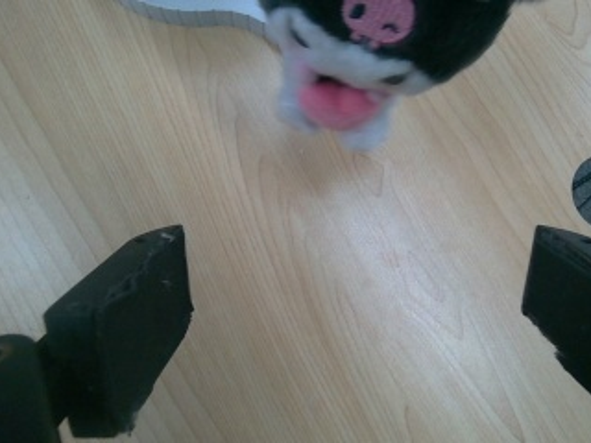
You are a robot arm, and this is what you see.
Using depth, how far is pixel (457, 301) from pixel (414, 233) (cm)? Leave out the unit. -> 4.8
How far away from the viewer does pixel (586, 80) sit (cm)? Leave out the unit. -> 24.8
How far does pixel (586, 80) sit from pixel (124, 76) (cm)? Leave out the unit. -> 29.2
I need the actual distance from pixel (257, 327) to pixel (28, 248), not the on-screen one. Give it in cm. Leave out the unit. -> 13.8
